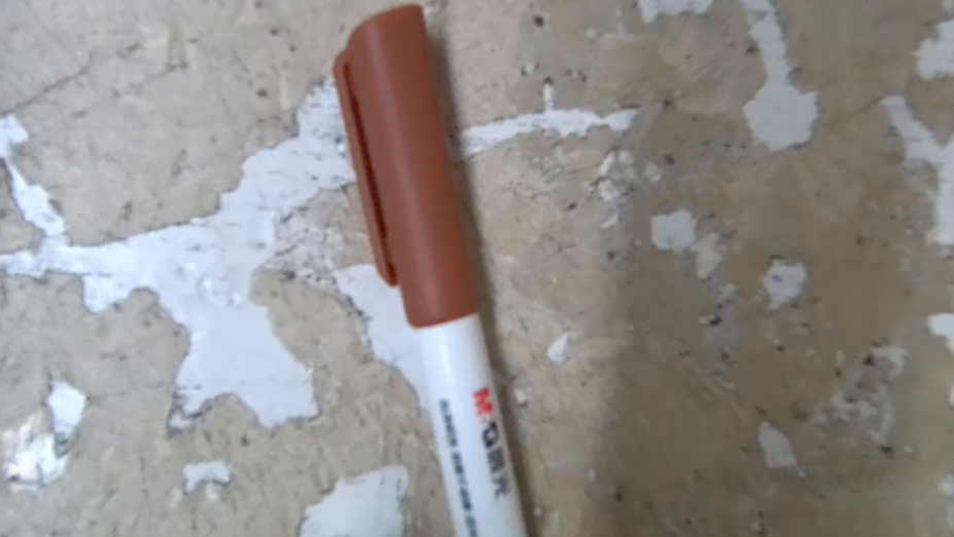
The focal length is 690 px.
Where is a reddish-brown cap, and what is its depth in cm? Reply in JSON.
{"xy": [385, 69], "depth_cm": 9.7}
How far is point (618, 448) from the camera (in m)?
0.113
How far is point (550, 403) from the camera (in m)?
0.111
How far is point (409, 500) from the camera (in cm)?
10.7
